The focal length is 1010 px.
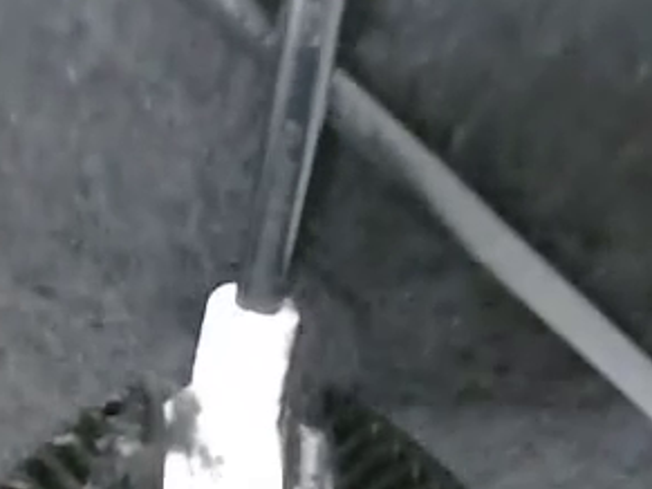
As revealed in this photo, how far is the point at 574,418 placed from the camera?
12.7 centimetres

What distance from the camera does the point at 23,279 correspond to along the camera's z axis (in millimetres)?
112

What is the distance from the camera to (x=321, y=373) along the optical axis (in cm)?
12.1

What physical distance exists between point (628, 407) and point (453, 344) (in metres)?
0.024

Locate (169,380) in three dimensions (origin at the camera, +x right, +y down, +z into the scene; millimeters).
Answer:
(-19, 16, 120)

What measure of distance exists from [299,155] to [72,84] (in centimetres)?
2.3

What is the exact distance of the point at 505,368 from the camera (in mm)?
122

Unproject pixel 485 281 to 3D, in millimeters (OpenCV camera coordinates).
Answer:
(17, 4, 114)

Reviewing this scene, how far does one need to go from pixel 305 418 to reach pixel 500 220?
0.035 m

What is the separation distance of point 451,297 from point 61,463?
0.047m

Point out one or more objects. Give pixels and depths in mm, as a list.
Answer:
- plug (229,443): 116 mm

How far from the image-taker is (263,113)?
0.327ft

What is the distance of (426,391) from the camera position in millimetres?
124

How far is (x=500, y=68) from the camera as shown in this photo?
3.86 inches

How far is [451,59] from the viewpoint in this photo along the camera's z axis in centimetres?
9.7
